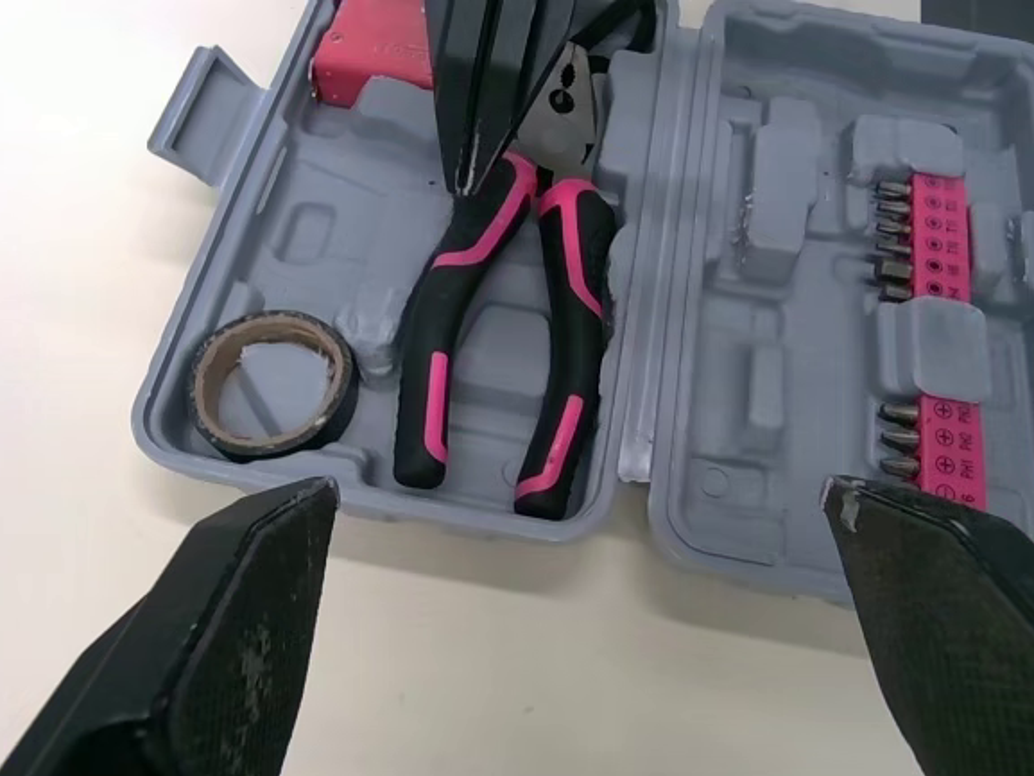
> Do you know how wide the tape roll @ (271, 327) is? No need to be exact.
4 cm.
